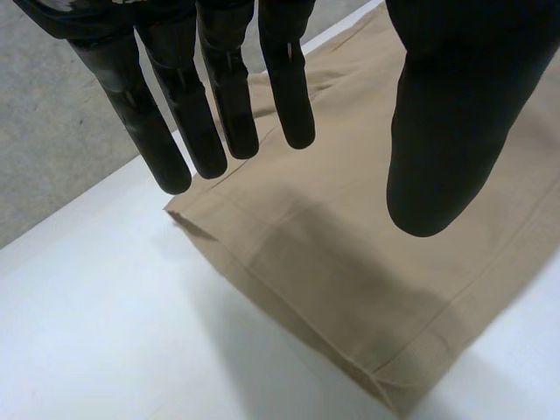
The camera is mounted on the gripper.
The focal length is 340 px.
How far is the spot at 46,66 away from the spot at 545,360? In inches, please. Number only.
28.0

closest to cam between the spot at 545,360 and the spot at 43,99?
spot at 545,360

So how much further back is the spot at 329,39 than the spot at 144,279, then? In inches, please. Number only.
11.9

